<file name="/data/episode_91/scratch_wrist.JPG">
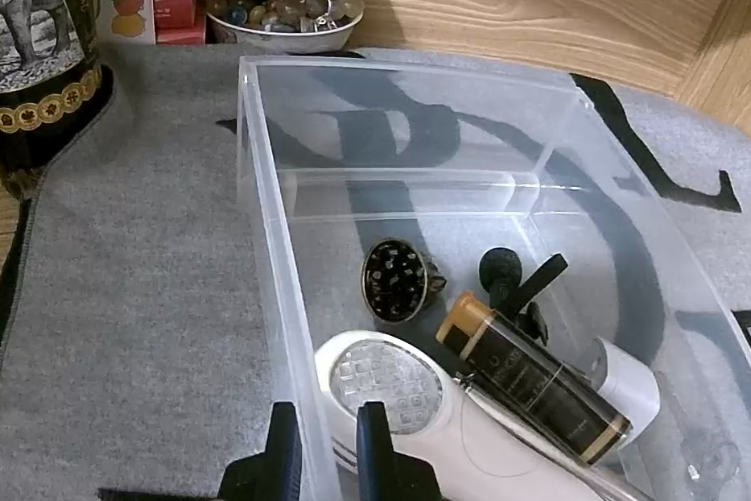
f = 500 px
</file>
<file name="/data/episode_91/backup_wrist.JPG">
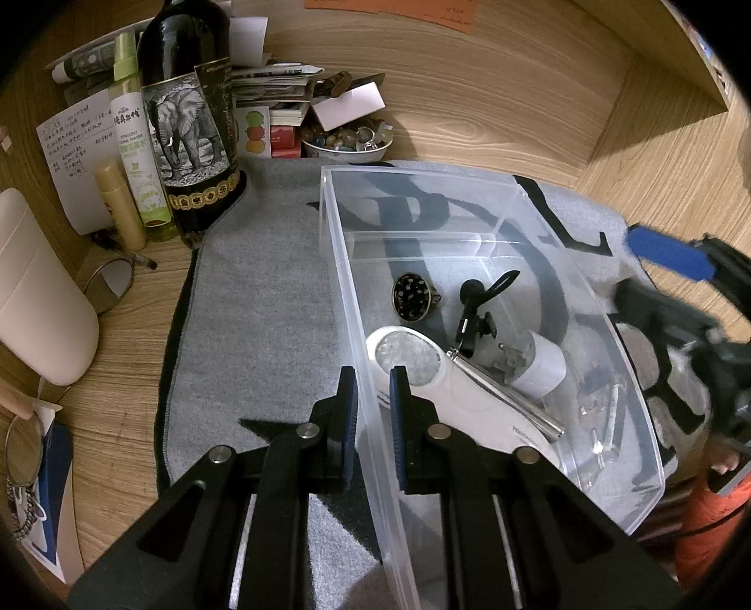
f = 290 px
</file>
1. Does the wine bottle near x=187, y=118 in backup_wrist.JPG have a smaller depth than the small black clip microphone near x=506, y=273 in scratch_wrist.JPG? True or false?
true
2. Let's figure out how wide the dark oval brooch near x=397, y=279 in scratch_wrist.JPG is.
around 1.2 inches
